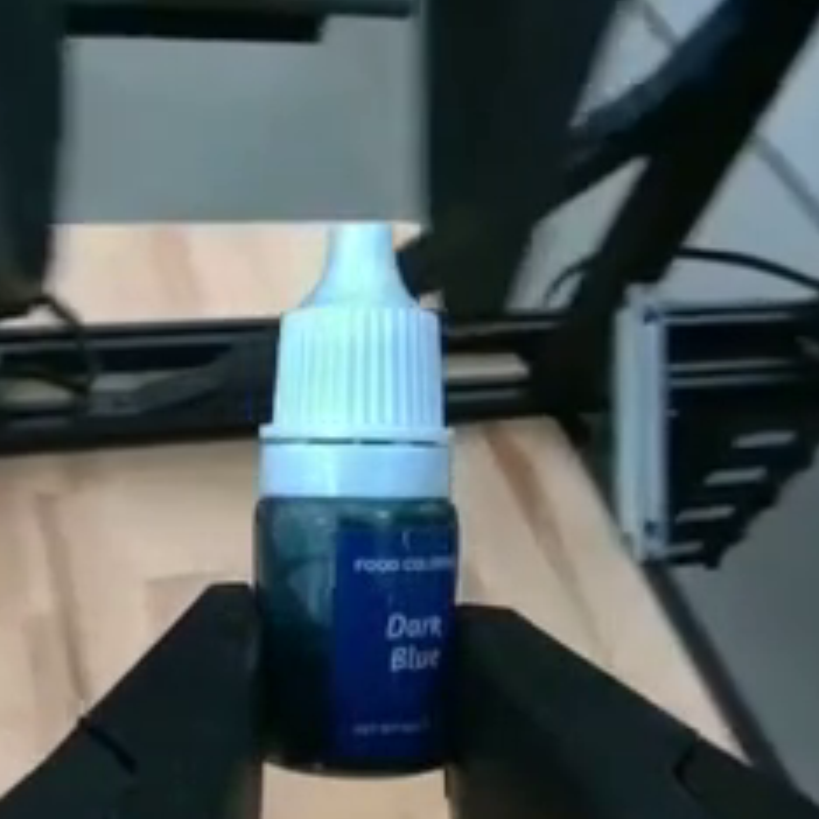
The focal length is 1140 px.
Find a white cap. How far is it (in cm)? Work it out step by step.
Position in the image: (358, 428)
Edge pixels: (278, 362), (442, 362)
Span in pixels = 442 − 278 = 164 px
Actual span ≈ 1.5 cm
Depth = focal length × actual span / span in pixels = 1140 × 1.5 / 164 = 10.4 cm
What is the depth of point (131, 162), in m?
1.993
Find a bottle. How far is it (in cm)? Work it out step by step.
Position in the image: (358, 537)
Edge pixels: (357, 225), (357, 771)
Span in pixels = 771 − 225 = 546 px
Actual span ≈ 4.9 cm
Depth = focal length × actual span / span in pixels = 1140 × 4.9 / 546 = 10.2 cm
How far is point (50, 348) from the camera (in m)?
0.613
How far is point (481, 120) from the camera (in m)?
0.113
